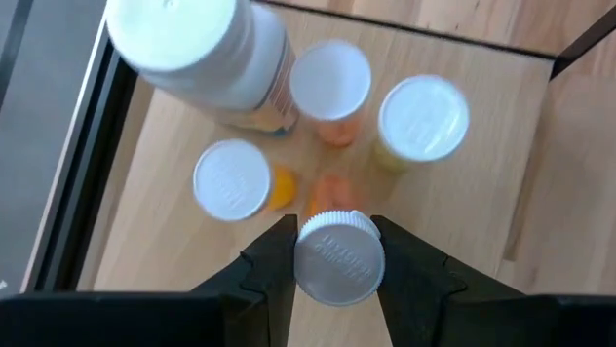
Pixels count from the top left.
**Is the separation between the surface at (567, 83) and the camera under 0.094 m? Reply YES or NO.**
NO

**I want to know how far the surface at (279, 305) is from the camera. Answer in m. Roughly is fine.**
0.07 m

**What is the depth value of the surface at (547, 224)? Answer in m. Roughly is fine.**
0.17 m

**Along the viewing direction, how far away is the surface at (402, 258)? Answer in m. Roughly is fine.**
0.08 m

